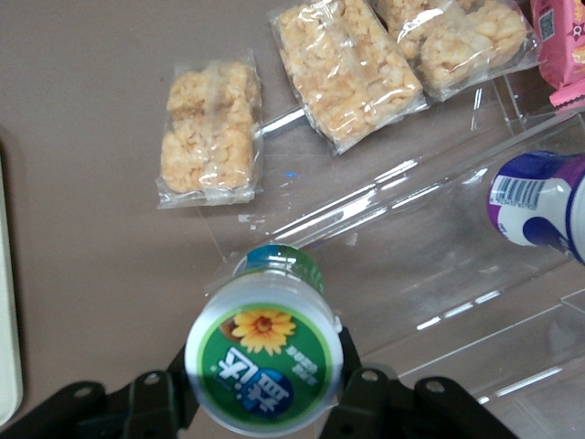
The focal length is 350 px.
Operator: How far is it from the green gum at (265, 357) over to the spot at (47, 214)?
Robot: 269 mm.
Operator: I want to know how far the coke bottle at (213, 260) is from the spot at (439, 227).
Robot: Coke bottle not found.
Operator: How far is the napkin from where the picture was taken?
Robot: Napkin not visible.
